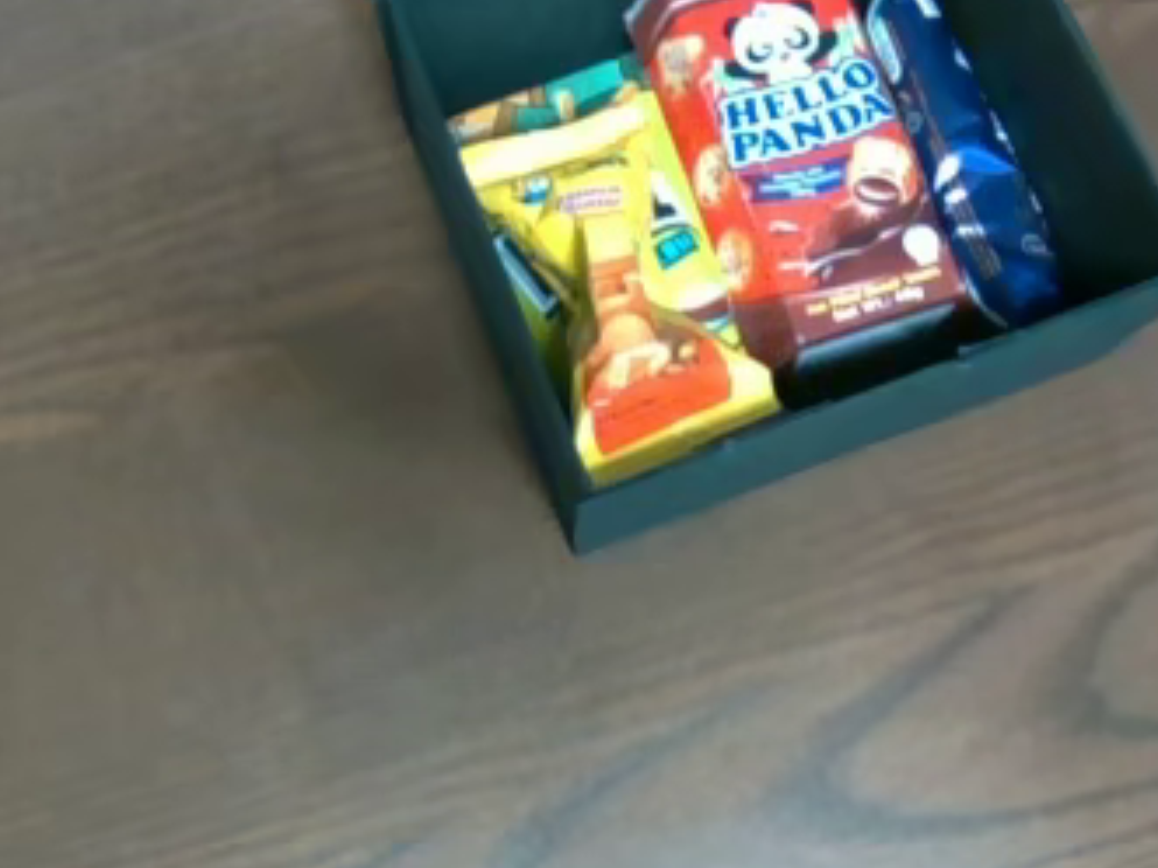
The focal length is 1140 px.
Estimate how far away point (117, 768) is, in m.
0.40
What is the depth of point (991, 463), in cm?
40.2
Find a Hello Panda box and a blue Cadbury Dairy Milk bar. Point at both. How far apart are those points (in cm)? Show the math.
Hello Panda box: at (750, 33), depth: about 38.3 cm
Blue Cadbury Dairy Milk bar: at (998, 225), depth: about 37.9 cm
Difference across the image: about 10.6 cm
Depth difference = 38.3 - 37.9 = 0.4 cm
Straight-line distance = sqrt(difference across the image^2 + depth difference^2) = sqrt(10.6^2 + 0.4^2) = 10.6 cm
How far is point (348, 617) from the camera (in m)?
0.40
